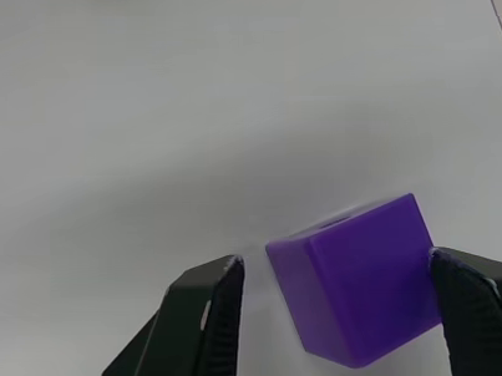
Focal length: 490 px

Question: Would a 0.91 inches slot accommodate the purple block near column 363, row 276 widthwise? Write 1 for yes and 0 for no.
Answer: 0

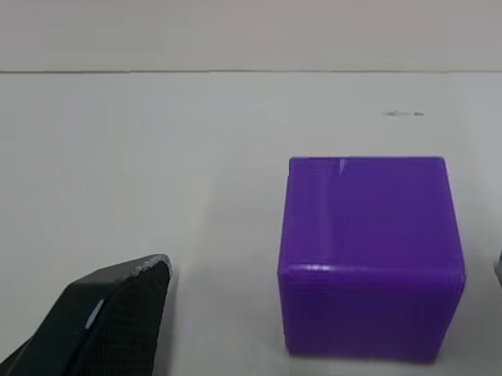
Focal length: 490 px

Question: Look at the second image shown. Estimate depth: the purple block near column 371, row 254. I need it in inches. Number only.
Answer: 3.2

